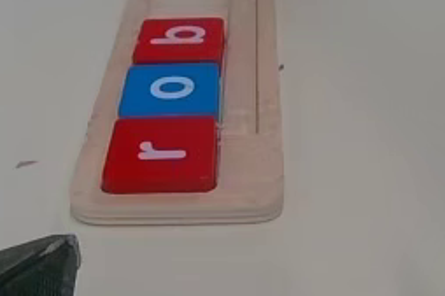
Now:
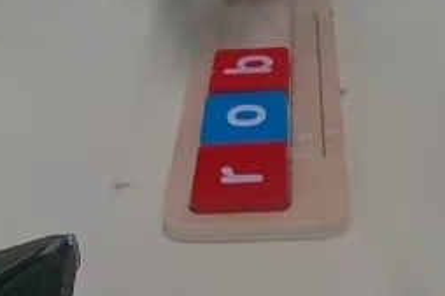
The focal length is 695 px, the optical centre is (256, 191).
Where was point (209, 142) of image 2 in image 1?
[128, 115]
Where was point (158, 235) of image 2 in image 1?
[66, 217]
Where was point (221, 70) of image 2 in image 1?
[147, 40]
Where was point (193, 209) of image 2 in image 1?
[105, 188]
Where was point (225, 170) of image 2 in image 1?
[144, 145]
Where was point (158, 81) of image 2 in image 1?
[78, 52]
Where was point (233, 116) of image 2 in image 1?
[157, 88]
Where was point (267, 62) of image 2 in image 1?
[198, 32]
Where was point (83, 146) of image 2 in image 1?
out of view
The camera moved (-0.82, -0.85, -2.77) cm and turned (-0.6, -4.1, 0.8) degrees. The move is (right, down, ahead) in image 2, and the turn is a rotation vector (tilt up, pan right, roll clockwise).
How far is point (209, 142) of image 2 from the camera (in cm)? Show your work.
Same point in image 1: (128, 115)
Lens distortion: small
Corrected for the turn = (128, 115) rotated by (0.6, 4.1, -0.8) degrees = (178, 110)
Disparity in y = 110 − 142 = -32 px
Pixels from centre = 110 − 191 = -81 px
Depth = (focal length × move down − pixels from centre × move ahead) / disparity = (695 × (-0.85) − (-81) × (-2.77)) / (-32) = (-590.75 − 224.37) / (-32) = -815.12 / (-32) = 25.5 cm
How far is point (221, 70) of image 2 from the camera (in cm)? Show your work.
Same point in image 1: (147, 40)
Lens distortion: small
Corrected for the turn = (147, 40) rotated by (0.6, 4.1, -0.8) degrees = (195, 35)
Disparity in y = 35 − 70 = -35 px
Pixels from centre = 35 − 191 = -156 px
Depth = (focal length × move down − pixels from centre × move ahead) / disparity = (695 × (-0.85) − (-156) × (-2.77)) / (-35) = (-590.75 − 432.12) / (-35) = -1022.87 / (-35) = 29.2 cm
